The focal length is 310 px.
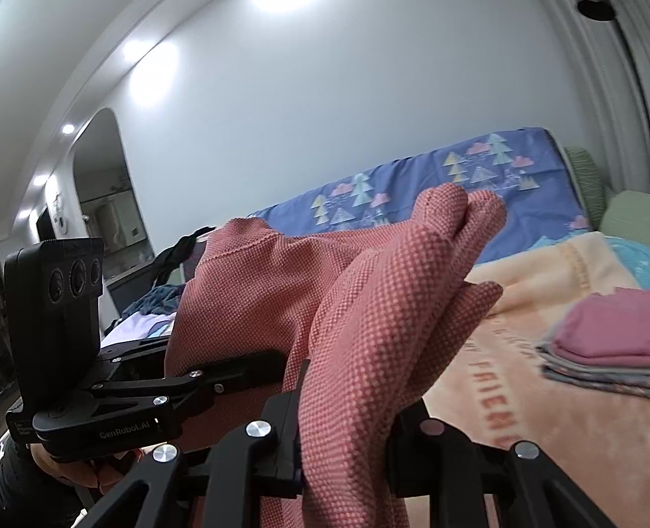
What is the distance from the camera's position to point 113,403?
0.100 metres

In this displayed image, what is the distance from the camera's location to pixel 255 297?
162mm

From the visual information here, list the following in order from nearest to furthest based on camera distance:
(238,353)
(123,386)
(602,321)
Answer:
(123,386), (238,353), (602,321)

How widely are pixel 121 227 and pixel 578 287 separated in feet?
15.096

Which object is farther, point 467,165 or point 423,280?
point 467,165

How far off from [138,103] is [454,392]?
2.472m

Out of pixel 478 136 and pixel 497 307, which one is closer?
pixel 497 307

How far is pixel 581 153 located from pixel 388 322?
1.389 m

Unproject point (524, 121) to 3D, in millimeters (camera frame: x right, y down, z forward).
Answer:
(894, -676, 1081)

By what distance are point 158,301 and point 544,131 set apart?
74.83 inches

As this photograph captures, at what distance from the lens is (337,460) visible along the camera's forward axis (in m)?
0.064

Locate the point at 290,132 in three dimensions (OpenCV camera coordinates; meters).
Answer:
(-0.179, -0.649, 1.421)

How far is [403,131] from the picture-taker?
1257 millimetres

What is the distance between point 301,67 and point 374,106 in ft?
1.438

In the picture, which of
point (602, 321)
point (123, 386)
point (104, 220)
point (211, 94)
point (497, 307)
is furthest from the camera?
point (104, 220)

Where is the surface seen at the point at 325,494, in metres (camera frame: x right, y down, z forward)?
(-0.001, 0.059, 0.063)

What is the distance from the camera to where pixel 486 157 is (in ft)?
3.381

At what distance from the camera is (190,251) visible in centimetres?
166.7

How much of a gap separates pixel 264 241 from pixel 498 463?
0.523 ft

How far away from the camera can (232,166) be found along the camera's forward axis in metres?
1.595

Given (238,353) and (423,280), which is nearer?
(423,280)

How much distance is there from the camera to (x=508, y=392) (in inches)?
11.08

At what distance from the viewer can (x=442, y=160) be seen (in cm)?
111.6
